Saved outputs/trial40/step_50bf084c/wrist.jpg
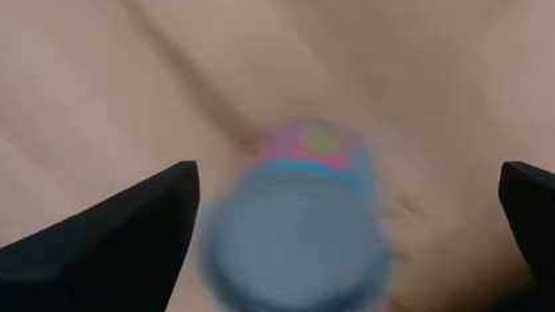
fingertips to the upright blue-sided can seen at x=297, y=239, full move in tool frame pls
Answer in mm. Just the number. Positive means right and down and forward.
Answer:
(-17, 39, 25)
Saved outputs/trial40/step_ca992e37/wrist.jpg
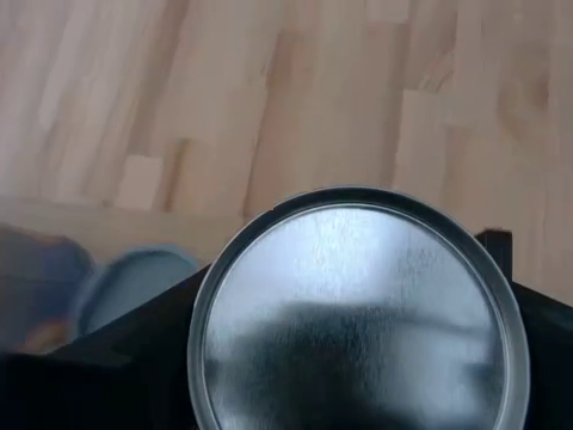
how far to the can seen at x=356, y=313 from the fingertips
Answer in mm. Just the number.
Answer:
29
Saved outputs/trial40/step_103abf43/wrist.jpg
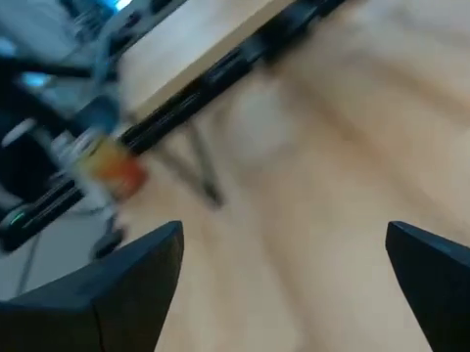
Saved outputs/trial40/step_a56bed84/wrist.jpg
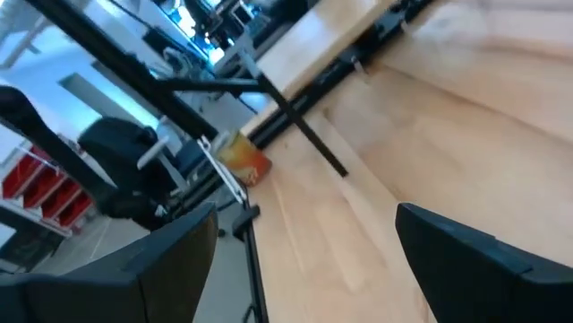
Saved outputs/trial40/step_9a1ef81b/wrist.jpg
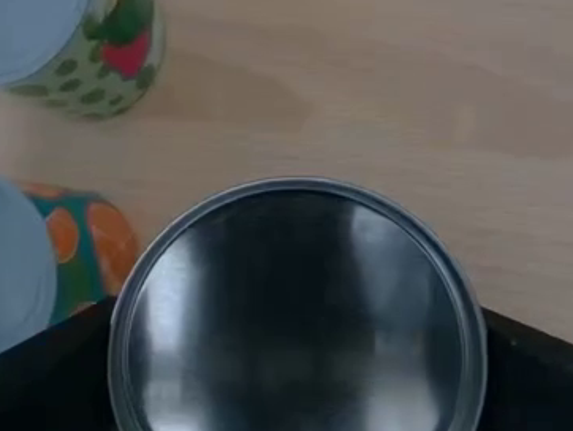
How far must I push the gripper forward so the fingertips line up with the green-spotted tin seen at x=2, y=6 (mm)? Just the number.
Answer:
75
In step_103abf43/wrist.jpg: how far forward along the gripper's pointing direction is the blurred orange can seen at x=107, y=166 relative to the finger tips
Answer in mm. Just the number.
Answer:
326
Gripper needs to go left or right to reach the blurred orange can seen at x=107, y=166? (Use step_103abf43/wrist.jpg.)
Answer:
left
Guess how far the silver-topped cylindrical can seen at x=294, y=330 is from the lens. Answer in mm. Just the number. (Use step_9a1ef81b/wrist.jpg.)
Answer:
89
